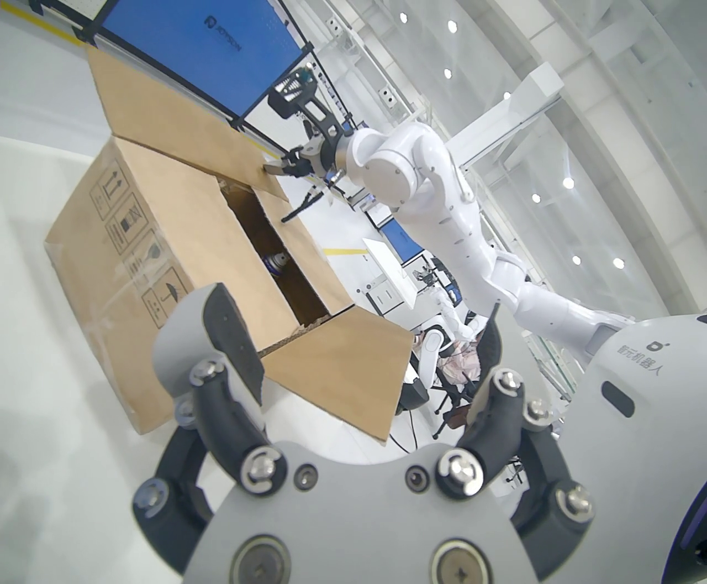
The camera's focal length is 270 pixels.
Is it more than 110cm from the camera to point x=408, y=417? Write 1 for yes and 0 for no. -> 1
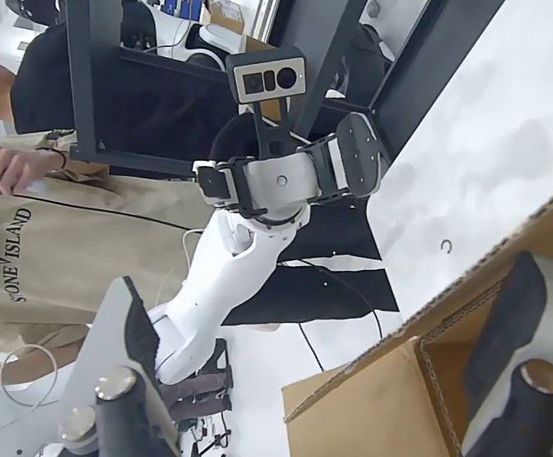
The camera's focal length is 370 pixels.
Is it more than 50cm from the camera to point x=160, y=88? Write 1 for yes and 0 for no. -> 1
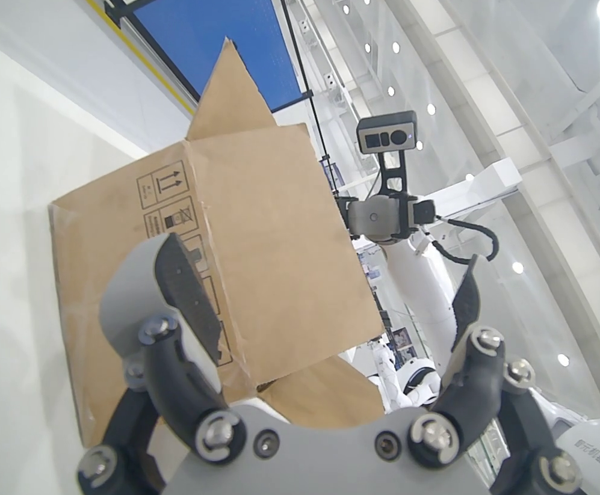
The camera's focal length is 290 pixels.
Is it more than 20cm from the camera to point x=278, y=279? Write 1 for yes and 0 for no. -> 1
